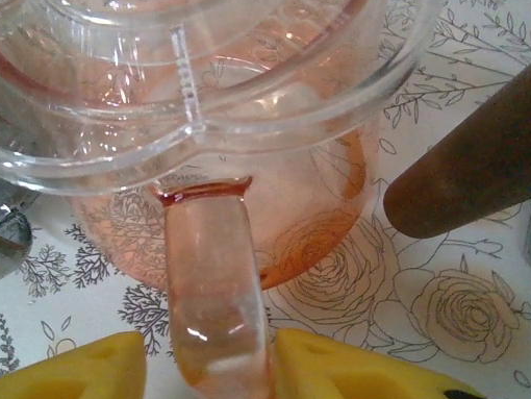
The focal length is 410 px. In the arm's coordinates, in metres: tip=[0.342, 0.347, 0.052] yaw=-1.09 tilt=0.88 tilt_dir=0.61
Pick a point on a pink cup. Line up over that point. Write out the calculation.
Pink cup: pixel (306, 205)
Spot straight below the gripper: (210, 349)
Error right in the image ≈ 0.030 m
Error up in the image ≈ 0.046 m
Image right, in the arm's axes = (cos(yaw), sin(yaw)) = (cos(-1.09), sin(-1.09)) = (0.462, -0.887)
Image up, in the arm's axes = (-sin(yaw), cos(yaw)) = (0.887, 0.462)
Move = error right × image right + error up × image up = 0.030 × (0.462, -0.887) + 0.046 × (0.887, 0.462) = (0.055, -0.005) m
Goal = tip + move = (0.342, 0.347) + (0.055, -0.005) = (0.397, 0.342) m
Distance to move = √(0.055² + (-0.005)²) = 0.055 m
Already lined up (within 0.02 m)? 0.055 ≥ 0.02, so no
